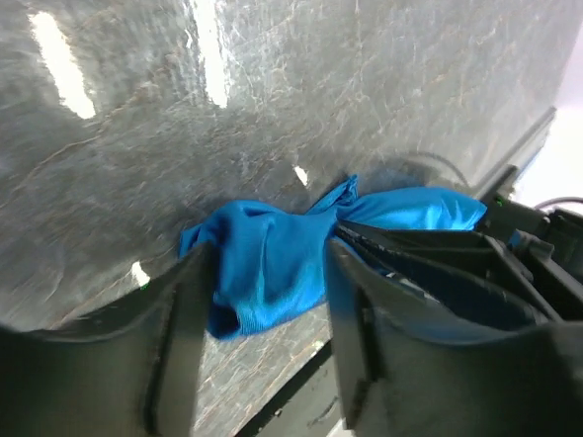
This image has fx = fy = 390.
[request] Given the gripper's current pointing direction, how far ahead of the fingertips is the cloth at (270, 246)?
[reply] about 0.006 meters
